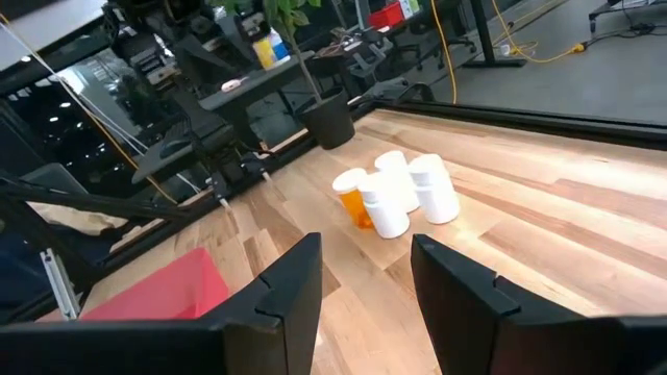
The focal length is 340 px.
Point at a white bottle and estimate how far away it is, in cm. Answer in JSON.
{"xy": [386, 211], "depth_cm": 37.6}
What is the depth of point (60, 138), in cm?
304.2
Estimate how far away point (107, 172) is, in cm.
327.4
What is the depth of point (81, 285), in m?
0.69
